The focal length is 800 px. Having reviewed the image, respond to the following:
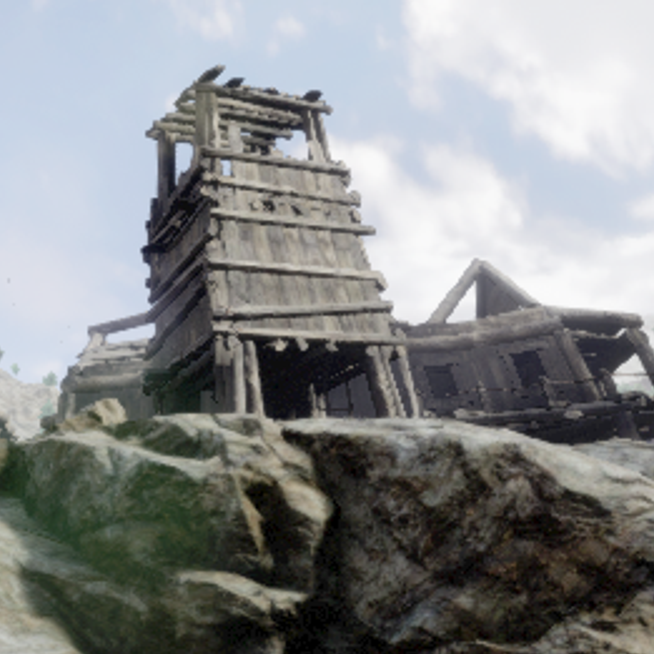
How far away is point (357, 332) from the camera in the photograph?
15541 mm

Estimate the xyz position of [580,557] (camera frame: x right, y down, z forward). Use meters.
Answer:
(1.24, 1.15, 4.78)

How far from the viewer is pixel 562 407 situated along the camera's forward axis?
843 inches

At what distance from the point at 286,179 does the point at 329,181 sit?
1.02 metres

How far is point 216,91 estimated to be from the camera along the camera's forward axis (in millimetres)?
16037

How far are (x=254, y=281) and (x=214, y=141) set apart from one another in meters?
3.11

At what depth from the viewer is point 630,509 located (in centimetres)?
480

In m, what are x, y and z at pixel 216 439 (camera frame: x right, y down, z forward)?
(-0.78, 0.74, 5.52)

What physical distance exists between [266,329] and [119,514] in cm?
911

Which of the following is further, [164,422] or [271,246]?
[271,246]

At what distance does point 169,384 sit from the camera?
1615 centimetres

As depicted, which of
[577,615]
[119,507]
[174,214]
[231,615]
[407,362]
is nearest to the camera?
[577,615]

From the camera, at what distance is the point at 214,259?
1435cm

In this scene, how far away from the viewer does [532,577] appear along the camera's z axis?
4844mm

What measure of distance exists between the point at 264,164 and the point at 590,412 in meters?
10.6

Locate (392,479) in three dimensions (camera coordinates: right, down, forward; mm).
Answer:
(342, 917, 5406)

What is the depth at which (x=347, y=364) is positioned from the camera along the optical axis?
1601 centimetres

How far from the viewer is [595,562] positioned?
472 cm

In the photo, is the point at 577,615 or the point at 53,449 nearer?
the point at 577,615

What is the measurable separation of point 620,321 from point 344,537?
68.9ft

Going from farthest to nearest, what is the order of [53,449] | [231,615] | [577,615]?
[53,449] → [231,615] → [577,615]

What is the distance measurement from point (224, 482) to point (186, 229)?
11.2m
